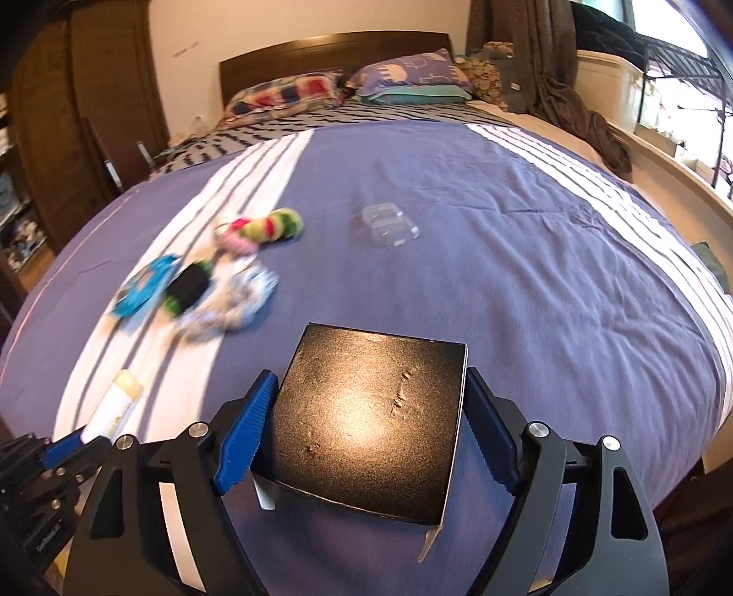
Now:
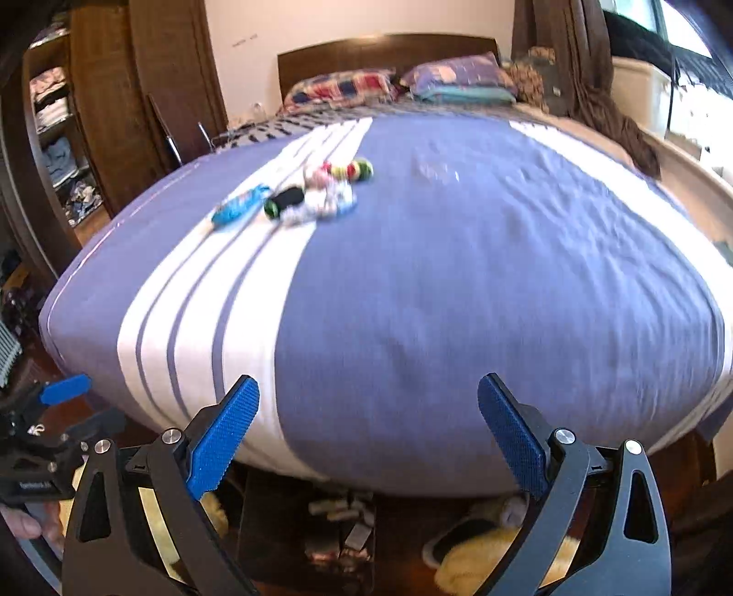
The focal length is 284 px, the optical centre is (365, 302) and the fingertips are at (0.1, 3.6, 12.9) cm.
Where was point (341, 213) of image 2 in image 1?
[248, 321]
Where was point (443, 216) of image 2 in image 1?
[396, 319]
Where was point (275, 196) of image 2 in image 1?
[172, 281]
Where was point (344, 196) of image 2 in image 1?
[252, 290]
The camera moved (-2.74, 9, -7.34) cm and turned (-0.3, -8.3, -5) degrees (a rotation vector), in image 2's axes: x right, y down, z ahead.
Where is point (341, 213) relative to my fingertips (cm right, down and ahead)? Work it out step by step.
Same point in image 1: (248, 321)
Lens distortion: small
Corrected for the turn = (248, 321) rotated by (0.3, 8.3, 5) degrees = (293, 311)
Parallax in y = 311 - 213 = 98 px
Pixels from centre = 311 - 302 = 9 px
Depth = (focal length * move down - pixels from centre * move ahead) / parallax = (284 * 9 - 9 * (-7.34)) / 98 = (2556 - (-66.06)) / 98 = 2622.06 / 98 = 26.8 cm
Right of the camera ~ -2.4 cm
Down from the camera ~ -8.7 cm
From the fingertips = (right, down, depth) - fingertips = (-2.4, -8.7, 26.8) - (0.1, 3.6, 12.9) = (-2.5, -12.3, 13.9) cm
Between the fingers? no
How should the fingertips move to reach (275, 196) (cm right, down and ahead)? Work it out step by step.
Same point in image 1: (172, 281)
Lens distortion: too large to triangulate
Estimated depth ~ 29.2 cm
Right of the camera ~ -10.2 cm
Down from the camera ~ -11.9 cm
From the fingertips = (right, down, depth) - fingertips = (-10.2, -11.9, 29.2) - (0.1, 3.6, 12.9) = (-10.3, -15.5, 16.3) cm
Between the fingers? no
